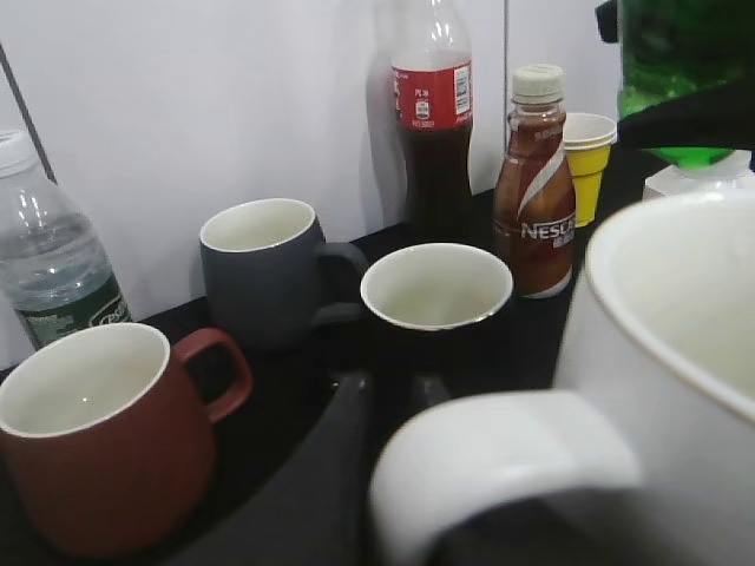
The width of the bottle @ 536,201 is 48 mm.
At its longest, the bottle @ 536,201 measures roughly 156 mm.
